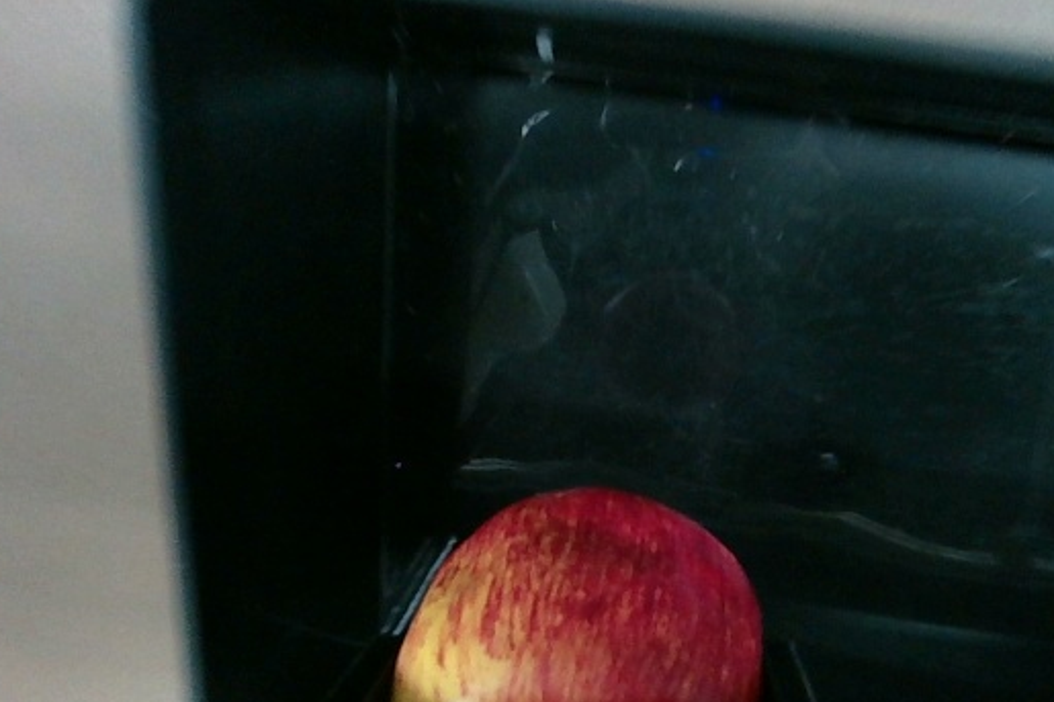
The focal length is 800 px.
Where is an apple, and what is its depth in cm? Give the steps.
Position in the image: (576, 688)
Endpoints: (393, 684), (760, 684)
Size in pixels = 760 - 393 = 367 px
Real size: about 6.2 cm
Depth = focal length * real size / size in pixels = 800 * 6.2 / 367 = 13.5 cm
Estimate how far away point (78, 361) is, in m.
0.285
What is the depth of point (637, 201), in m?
0.239
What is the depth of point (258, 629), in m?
0.219
